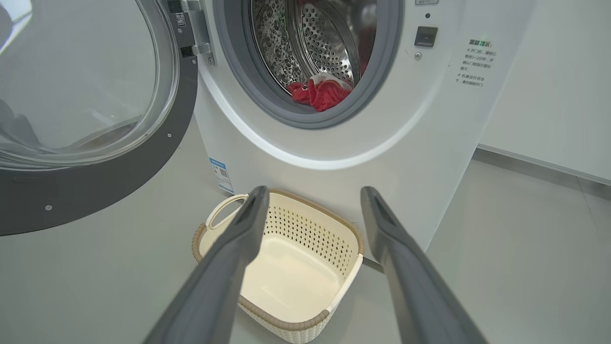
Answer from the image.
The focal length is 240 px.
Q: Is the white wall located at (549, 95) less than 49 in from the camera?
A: yes
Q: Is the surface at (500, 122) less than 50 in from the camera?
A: yes
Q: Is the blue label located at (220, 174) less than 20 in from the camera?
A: no
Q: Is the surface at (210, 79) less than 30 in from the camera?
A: yes
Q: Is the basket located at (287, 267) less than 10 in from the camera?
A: no
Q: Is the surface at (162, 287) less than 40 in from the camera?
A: yes
